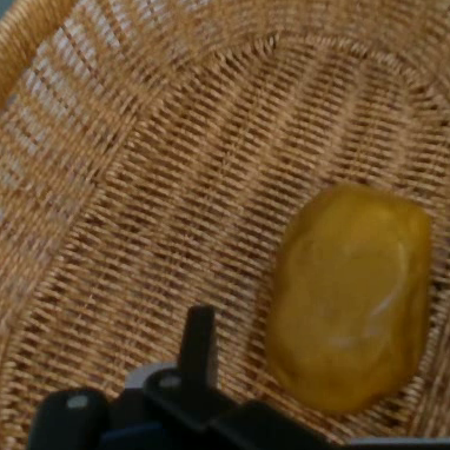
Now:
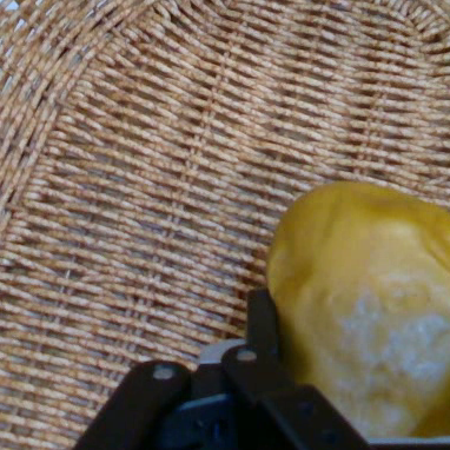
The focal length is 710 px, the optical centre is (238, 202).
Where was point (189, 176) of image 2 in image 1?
[223, 169]
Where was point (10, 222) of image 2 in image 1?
[93, 189]
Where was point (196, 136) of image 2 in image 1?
[232, 143]
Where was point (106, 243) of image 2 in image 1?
[158, 210]
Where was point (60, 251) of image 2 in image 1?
[125, 213]
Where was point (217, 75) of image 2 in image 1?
[253, 103]
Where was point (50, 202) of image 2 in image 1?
[122, 178]
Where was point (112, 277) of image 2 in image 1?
[159, 234]
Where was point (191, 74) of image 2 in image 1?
[234, 100]
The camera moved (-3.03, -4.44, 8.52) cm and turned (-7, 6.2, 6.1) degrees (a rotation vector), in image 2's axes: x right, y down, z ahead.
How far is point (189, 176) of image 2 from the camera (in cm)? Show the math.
In image 1: (223, 169)
Lens distortion: small
Without the rotation = (223, 169) rotated by (7, -6.2, -6.1) degrees = (137, 87)
Disparity in y = 87 − 176 = -89 px
Pixels from centre = 87 − 202 = -115 px
Depth = (focal length × move down − pixels from centre × move ahead) ÷ disparity = (710 × (-4.44) − (-115) × 8.52) ÷ (-89) = (-3152.4 − (-979.8)) ÷ (-89) = -2172.6 ÷ (-89) = 24.4 cm
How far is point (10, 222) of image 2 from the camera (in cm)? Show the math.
In image 1: (93, 189)
Lens distortion: small
Without the rotation = (93, 189) rotated by (7, -6.2, -6.1) degrees = (4, 120)
Disparity in y = 120 − 222 = -102 px
Pixels from centre = 120 − 202 = -82 px
Depth = (focal length × move down − pixels from centre × move ahead) ÷ disparity = (710 × (-4.44) − (-82) × 8.52) ÷ (-102) = (-3152.4 − (-698.64)) ÷ (-102) = -2453.76 ÷ (-102) = 24.1 cm
